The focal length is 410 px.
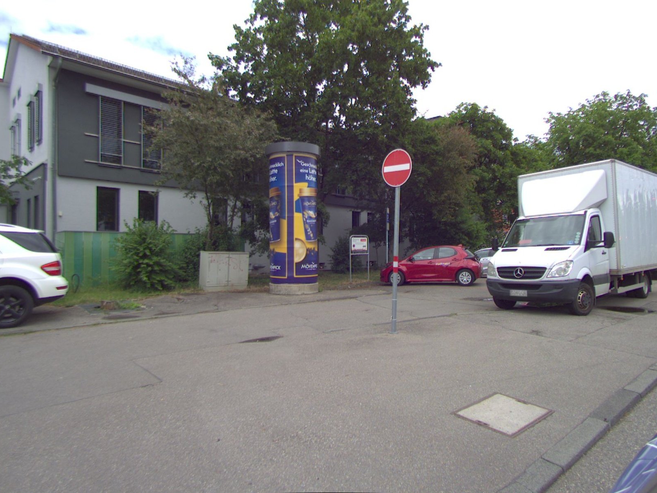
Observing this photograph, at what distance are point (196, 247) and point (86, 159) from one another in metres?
5.31

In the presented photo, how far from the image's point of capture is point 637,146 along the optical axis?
38447 mm

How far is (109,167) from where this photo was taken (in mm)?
15389

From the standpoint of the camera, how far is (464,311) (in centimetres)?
887

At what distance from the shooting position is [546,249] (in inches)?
343

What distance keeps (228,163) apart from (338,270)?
10138mm

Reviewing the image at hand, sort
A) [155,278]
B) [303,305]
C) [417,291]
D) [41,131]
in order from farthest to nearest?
[41,131], [417,291], [155,278], [303,305]

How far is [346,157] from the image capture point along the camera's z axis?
15577 mm

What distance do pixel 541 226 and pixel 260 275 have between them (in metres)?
11.5

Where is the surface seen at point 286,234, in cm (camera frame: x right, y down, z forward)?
(-117, -32, 1146)

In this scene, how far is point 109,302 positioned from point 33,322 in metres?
1.78

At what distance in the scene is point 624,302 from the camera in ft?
33.4

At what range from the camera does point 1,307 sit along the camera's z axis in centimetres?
714

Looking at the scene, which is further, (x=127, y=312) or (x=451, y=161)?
(x=451, y=161)

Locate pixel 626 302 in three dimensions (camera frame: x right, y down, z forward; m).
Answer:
(7.50, 1.34, 10.19)

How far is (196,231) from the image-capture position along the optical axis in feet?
47.5

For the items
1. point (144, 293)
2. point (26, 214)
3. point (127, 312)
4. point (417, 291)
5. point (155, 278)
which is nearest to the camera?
point (127, 312)

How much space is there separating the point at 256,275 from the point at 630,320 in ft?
47.5

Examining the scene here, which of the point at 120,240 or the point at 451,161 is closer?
the point at 120,240

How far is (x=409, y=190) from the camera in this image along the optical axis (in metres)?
18.5

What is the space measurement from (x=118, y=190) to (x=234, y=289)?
6760mm

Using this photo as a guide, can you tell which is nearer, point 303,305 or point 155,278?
point 303,305

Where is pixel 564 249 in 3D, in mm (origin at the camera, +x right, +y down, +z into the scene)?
(4923, 66, 8462)
